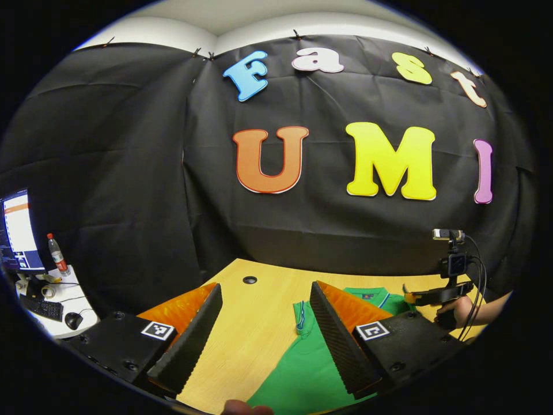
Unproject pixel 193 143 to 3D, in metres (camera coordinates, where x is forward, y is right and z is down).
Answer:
(0.712, -0.366, -0.322)

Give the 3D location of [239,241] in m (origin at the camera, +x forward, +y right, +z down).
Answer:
(0.761, -0.156, 0.166)

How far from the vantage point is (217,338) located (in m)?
0.31

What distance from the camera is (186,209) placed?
29.39 inches

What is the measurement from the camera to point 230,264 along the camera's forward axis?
68.7cm

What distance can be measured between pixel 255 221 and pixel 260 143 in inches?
13.75

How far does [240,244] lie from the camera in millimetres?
767

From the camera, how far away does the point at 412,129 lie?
470 mm

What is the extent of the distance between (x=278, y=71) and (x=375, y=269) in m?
1.03

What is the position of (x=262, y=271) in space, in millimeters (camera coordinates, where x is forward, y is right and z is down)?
(653, -50, 271)

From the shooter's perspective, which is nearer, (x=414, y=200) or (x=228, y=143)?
(x=414, y=200)

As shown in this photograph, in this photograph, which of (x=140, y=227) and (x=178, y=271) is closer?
(x=140, y=227)

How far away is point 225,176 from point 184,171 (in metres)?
0.21

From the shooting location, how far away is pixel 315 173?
62.2cm

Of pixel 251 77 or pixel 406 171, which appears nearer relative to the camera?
pixel 406 171

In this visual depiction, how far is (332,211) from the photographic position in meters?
0.62

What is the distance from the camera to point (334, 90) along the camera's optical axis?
556 mm

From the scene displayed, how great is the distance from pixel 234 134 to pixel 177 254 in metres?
0.64

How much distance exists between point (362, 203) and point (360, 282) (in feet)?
1.04

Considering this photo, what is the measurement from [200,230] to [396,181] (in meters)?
0.82

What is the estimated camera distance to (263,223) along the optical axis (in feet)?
2.33
